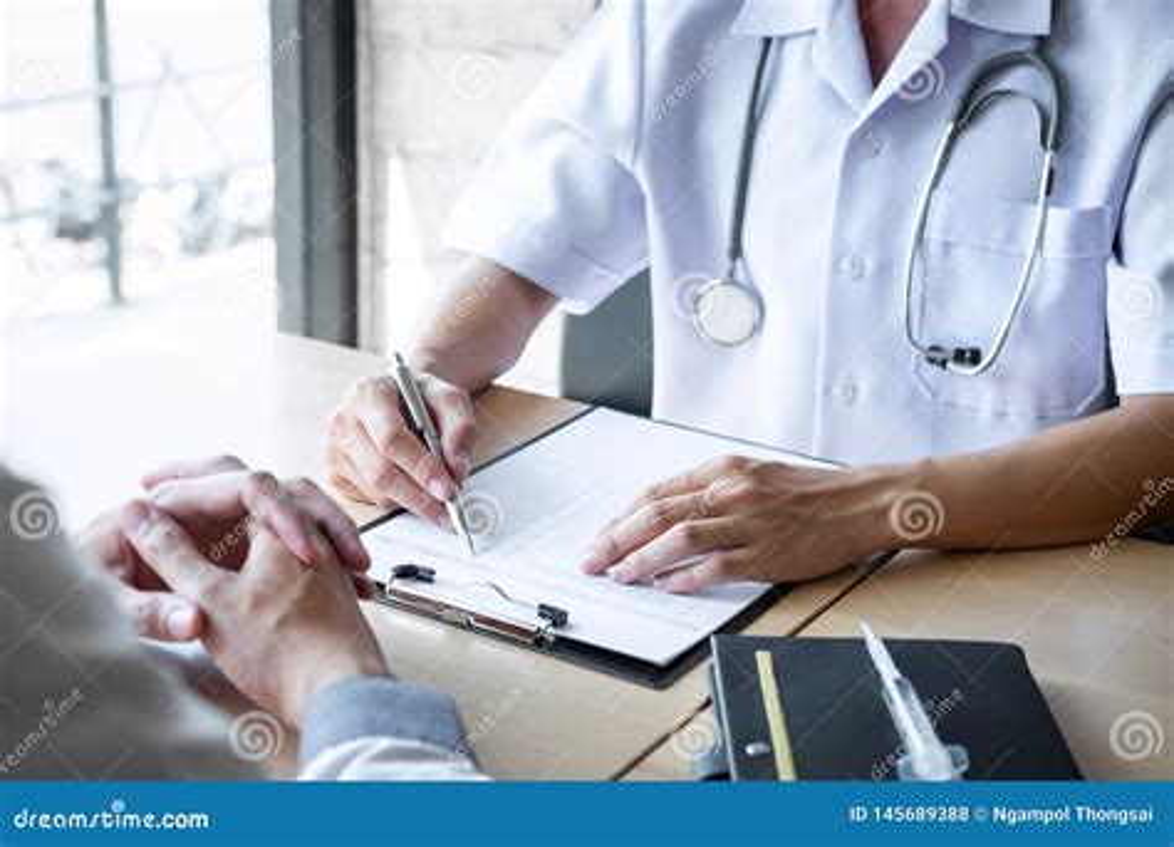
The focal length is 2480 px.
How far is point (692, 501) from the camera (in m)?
1.506
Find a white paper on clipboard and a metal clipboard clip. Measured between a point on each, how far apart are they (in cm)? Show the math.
White paper on clipboard: at (563, 528), depth: about 153.1 cm
Metal clipboard clip: at (469, 615), depth: about 142.5 cm
Gap in the image plane: about 7.0 cm
Depth gap = 153.1 - 142.5 = 10.6 cm
Total distance = sqrt(gap in the image plane^2 + depth gap^2) = sqrt(7.0^2 + 10.6^2) = 12.7 cm
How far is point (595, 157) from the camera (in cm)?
189.0
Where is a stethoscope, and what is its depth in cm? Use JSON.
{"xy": [746, 308], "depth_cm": 186.8}
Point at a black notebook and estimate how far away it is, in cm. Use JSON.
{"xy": [860, 716], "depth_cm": 130.2}
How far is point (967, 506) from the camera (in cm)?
154.9
